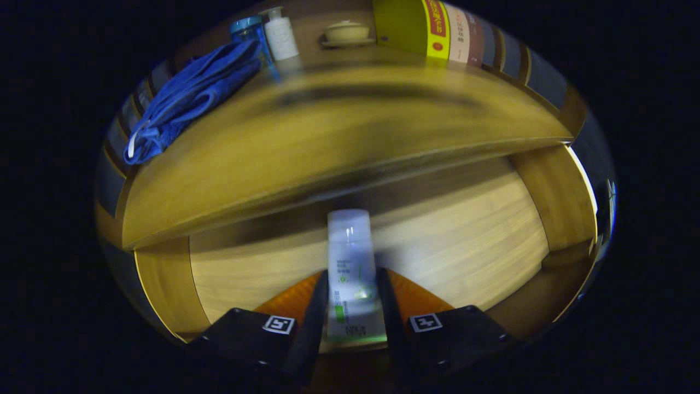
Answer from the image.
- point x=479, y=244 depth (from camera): 153 millimetres
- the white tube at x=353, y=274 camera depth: 117 millimetres
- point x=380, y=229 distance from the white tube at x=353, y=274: 64 millimetres
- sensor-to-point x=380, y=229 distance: 168 millimetres
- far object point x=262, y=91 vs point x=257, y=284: point x=257, y=284
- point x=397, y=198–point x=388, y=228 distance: 37 millimetres
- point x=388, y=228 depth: 169 millimetres
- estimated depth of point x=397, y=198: 180 millimetres
